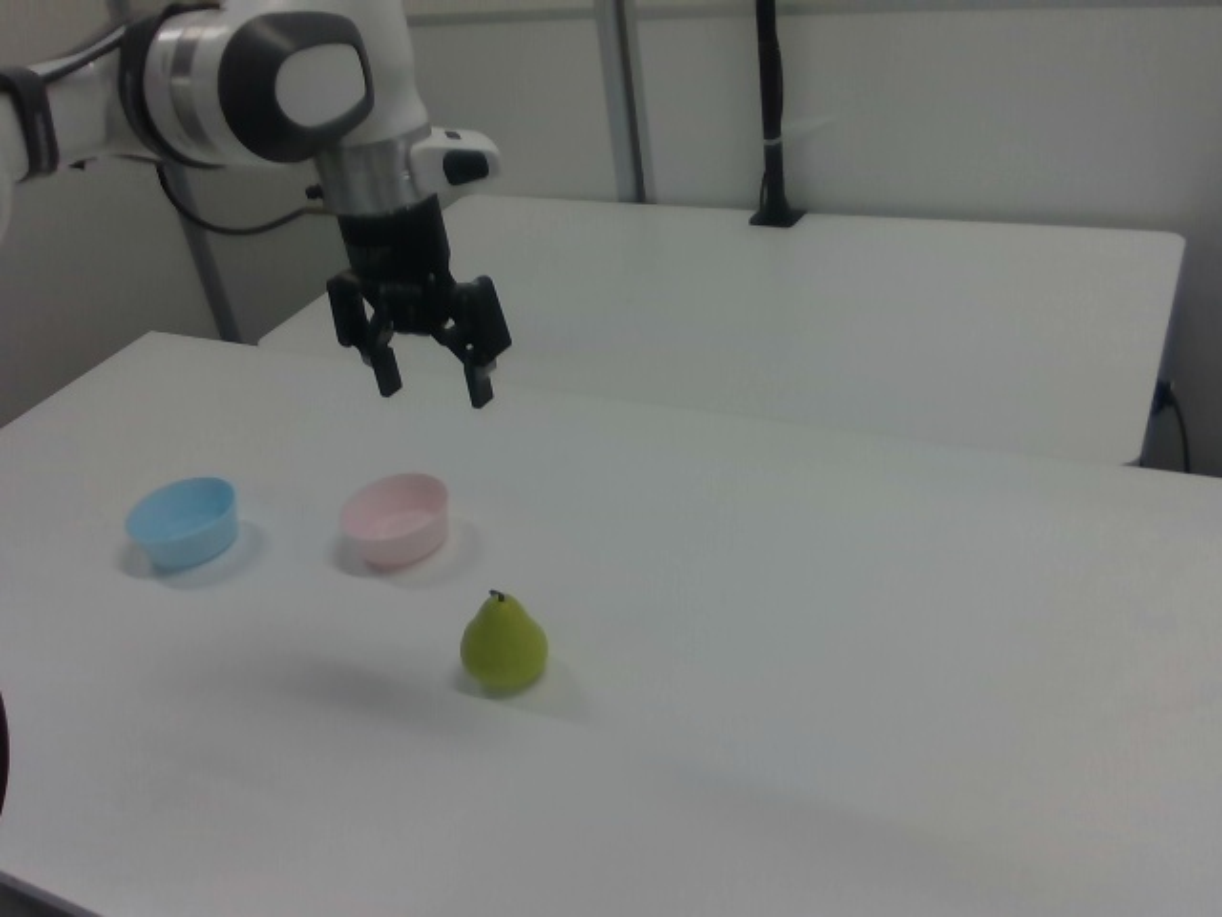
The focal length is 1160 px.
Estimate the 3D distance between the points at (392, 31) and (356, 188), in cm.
10.6
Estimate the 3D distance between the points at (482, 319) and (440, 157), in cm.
11.9
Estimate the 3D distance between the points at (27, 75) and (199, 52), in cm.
10.4
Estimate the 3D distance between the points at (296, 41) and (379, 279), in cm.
19.0
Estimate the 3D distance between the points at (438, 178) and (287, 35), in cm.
15.3
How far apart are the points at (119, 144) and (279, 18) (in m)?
0.143
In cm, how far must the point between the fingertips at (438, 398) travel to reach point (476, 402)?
4.9
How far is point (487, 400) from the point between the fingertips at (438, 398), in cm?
5.5
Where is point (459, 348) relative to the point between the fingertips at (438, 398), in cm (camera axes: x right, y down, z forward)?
2.4, -3.5, -5.7
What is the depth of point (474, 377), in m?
0.890
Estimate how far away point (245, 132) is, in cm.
70.1
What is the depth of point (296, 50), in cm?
69.7
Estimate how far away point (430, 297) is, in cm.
86.4
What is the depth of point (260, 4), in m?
0.706
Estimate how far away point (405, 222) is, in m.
0.826
